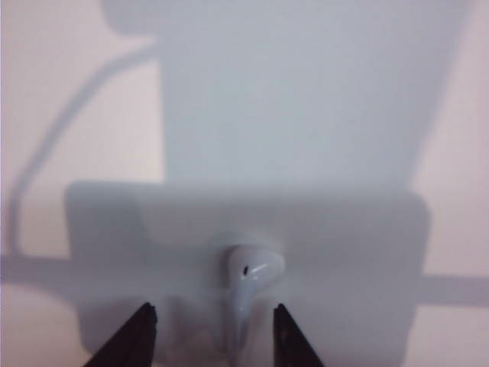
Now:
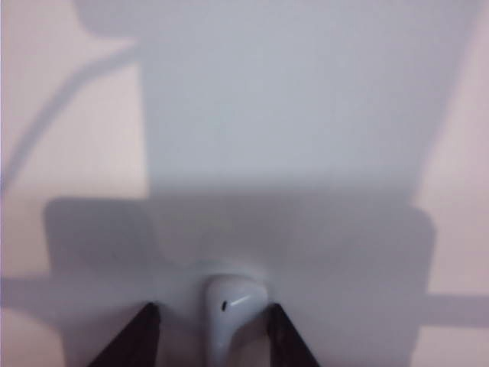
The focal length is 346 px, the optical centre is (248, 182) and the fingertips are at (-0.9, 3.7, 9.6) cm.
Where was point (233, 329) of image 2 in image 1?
[253, 295]
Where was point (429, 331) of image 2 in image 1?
[426, 310]
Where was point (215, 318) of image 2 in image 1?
[237, 282]
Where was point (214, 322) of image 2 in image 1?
[236, 286]
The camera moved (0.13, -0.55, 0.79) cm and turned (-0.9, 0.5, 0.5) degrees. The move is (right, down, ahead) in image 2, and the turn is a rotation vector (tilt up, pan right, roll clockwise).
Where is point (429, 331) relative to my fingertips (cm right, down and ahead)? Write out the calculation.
Same point in image 1: (426, 310)
Lens distortion: small
With the camera's turn undone = (426, 310) rotated by (0.9, -0.5, -0.5) degrees = (422, 302)
Parallax in y = 302 − 331 = -29 px
Pixels from centre = 302 − 182 = 120 px
Depth = (focal length × move down − pixels from centre × move ahead) / parallax = (346 × (-0.55) − 120 × 0.79) / (-29) = (-190.3 − 94.8) / (-29) = -285.1 / (-29) = 9.8 cm
Right of the camera = (x − centre x) × depth / focal length = (429 − 248) × 9.8 / 346 = 5.1 cm
Down from the camera = (y − centre y) × depth / focal length = (331 − 182) × 9.8 / 346 = 4.2 cm
Offset = (right, down, depth) − fingertips = (5.1, 4.2, 9.8) − (-0.9, 3.7, 9.6) = (6.0, 0.5, 0.2) cm
If I closed now, would that point be between the fingertips? no
